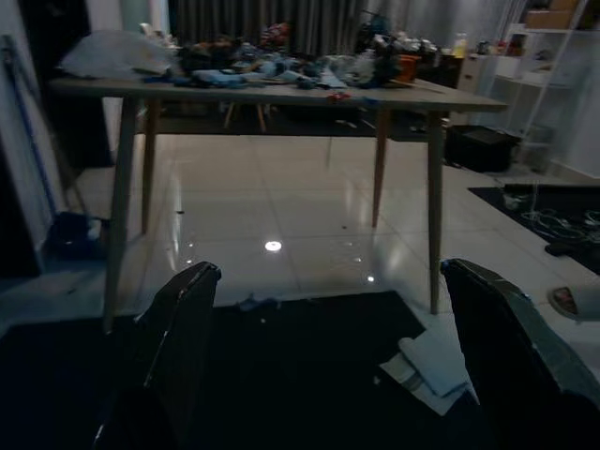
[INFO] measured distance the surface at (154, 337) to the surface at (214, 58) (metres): 1.134
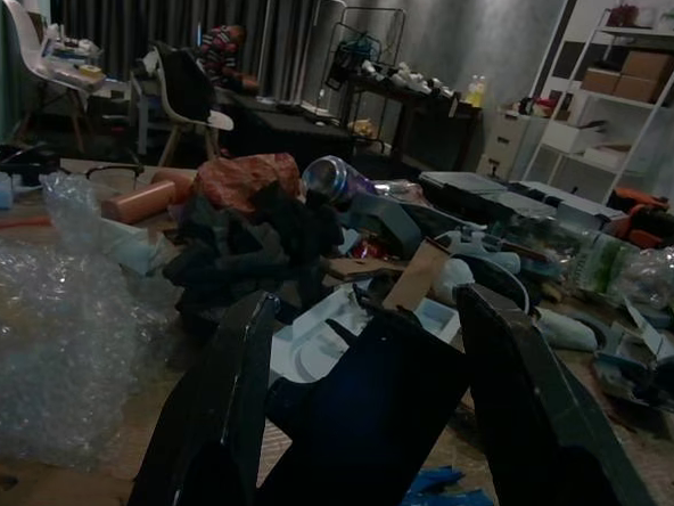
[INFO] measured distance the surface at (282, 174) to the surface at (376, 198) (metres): 0.111
